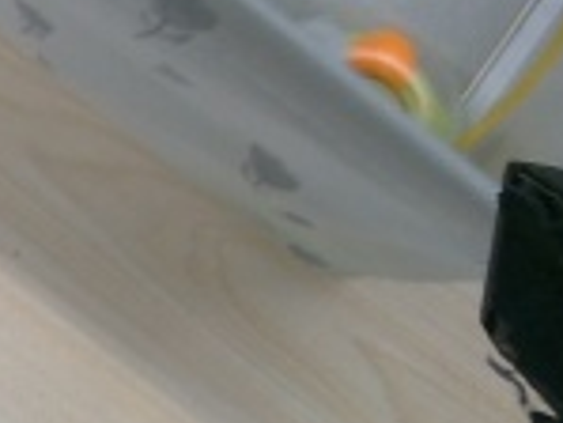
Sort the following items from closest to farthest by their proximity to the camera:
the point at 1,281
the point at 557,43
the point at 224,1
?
the point at 224,1
the point at 1,281
the point at 557,43

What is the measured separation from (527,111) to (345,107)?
0.183 metres

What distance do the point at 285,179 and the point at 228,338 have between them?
4.87 inches

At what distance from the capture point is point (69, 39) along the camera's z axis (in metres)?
0.262

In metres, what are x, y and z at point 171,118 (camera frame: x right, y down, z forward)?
(-0.037, -0.031, 0.272)

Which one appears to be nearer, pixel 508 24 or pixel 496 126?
pixel 496 126

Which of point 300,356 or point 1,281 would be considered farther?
point 300,356

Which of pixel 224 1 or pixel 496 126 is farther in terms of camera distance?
pixel 496 126

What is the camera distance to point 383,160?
18.6cm

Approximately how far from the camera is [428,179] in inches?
7.10

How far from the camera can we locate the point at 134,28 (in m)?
0.210

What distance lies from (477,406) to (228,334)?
0.352ft

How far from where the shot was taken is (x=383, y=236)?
242 mm

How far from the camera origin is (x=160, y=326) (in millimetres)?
349

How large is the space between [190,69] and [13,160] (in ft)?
0.518

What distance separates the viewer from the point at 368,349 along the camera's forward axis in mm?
367

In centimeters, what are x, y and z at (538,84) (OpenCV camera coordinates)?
(9.6, -5.0, 34.6)

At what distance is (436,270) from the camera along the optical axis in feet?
0.803

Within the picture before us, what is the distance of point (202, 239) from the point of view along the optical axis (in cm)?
35.4

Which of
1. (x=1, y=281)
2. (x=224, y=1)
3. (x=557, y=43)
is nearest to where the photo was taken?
(x=224, y=1)

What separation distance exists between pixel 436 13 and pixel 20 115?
18.7cm

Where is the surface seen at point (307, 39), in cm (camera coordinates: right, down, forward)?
(0.5, -3.3, 16.2)

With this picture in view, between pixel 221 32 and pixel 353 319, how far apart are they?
0.692 feet
